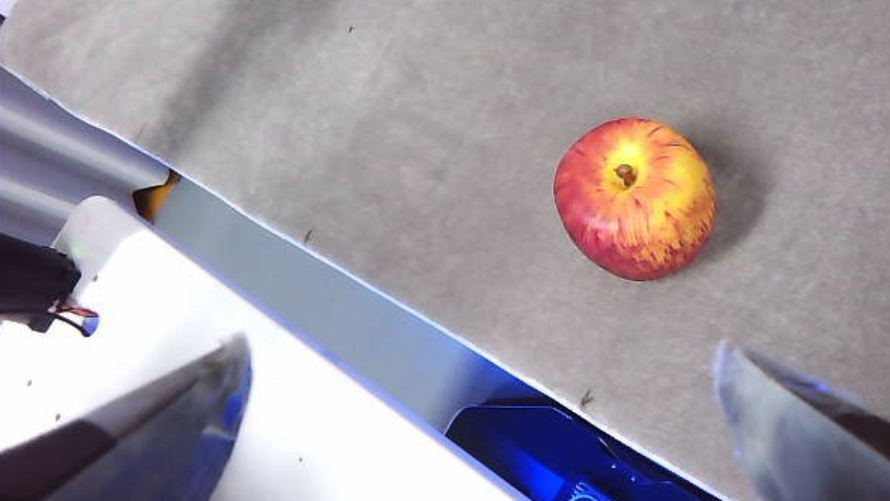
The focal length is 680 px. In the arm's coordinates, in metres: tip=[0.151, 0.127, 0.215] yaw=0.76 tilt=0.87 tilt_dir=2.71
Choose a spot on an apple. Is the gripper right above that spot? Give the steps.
Apple: at (635, 199)
Where the gripper would land: (668, 460)
Offset right in the image ≈ 0.008 m, ignoring height (the point only appears left of the landing spot because of the viewpoint)
Offset up in the image ≈ 0.099 m
Image right, in the arm's axes = (cos(yaw), sin(yaw)) = (cos(0.76), sin(0.76)) = (0.725, 0.689)
Image up, in the arm's axes = (-sin(yaw), cos(yaw)) = (-0.689, 0.725)
Move = offset right × image right + offset up × image up = 0.008 × (0.725, 0.689) + 0.099 × (-0.689, 0.725) = (-0.062, 0.077) m
Target = tip + move = (0.151, 0.127) + (-0.062, 0.077) = (0.089, 0.204) m
Length of the move = √((-0.062)² + 0.077²) = 0.099 m
Lined up (within 0.02 m)? 0.099 ≥ 0.02, so no
